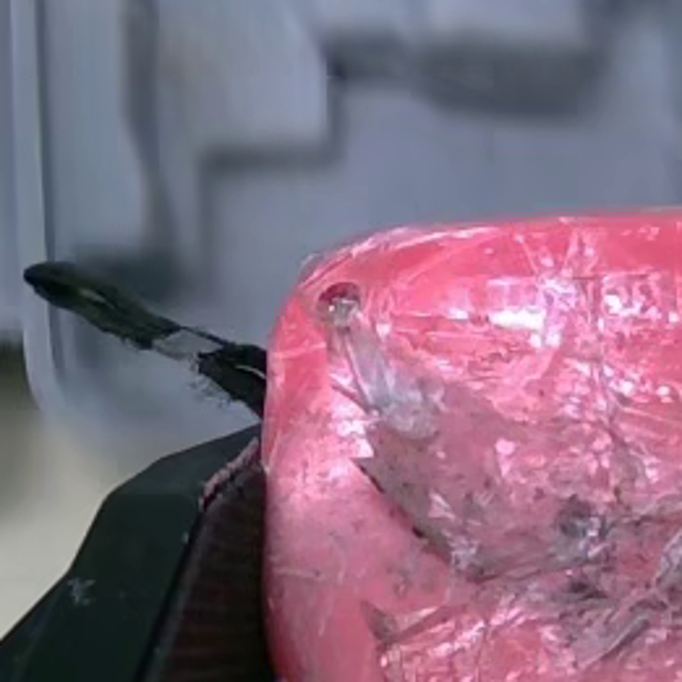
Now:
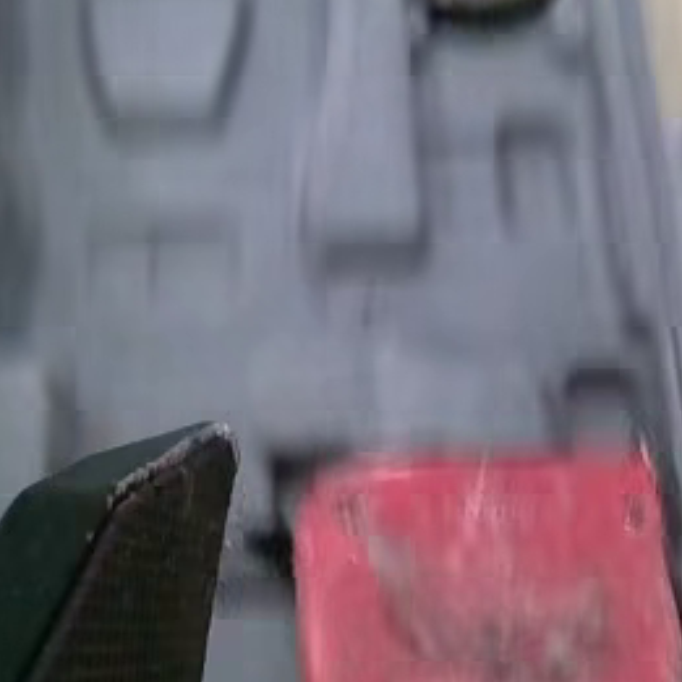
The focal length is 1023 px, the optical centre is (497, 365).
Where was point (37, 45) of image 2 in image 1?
out of view
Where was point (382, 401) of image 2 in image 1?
out of view
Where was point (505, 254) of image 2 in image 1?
out of view
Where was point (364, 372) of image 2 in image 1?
out of view
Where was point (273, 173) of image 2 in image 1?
out of view
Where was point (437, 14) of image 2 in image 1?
out of view
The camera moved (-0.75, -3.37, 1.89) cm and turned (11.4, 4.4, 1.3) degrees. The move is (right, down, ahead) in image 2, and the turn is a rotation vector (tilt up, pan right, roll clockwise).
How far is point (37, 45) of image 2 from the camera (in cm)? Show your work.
Same point in image 1: out of view, so can't triangulate
Depth by eye ≈ 18.0 cm
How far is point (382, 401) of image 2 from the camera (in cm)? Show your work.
Same point in image 1: out of view, so can't triangulate
Depth by eye ≈ 17.0 cm
